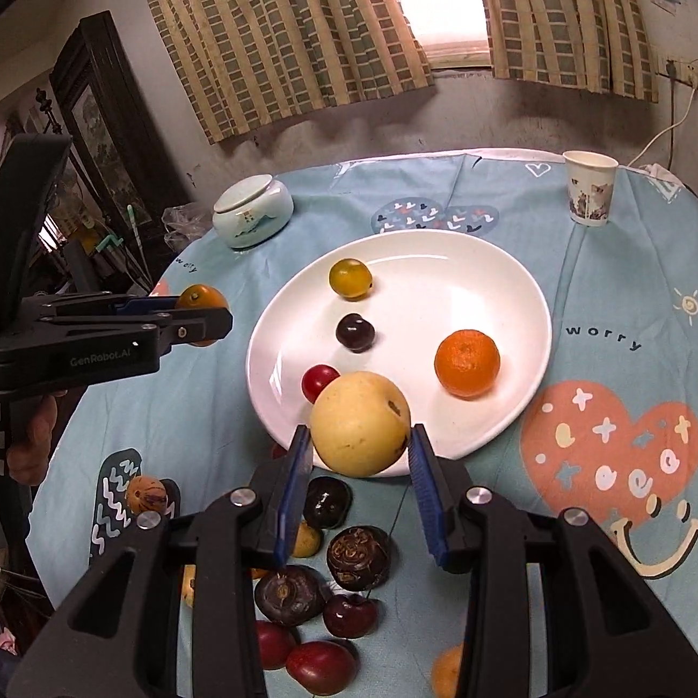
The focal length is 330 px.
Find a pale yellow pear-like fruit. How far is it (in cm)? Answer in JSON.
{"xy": [361, 424], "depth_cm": 10.7}
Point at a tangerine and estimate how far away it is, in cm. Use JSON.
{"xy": [467, 363], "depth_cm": 20.8}
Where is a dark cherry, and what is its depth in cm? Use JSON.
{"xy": [355, 333], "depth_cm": 27.1}
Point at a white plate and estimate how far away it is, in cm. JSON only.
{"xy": [474, 263], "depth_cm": 29.2}
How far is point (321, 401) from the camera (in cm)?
11.8
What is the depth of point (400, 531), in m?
0.190
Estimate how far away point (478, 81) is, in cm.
67.1
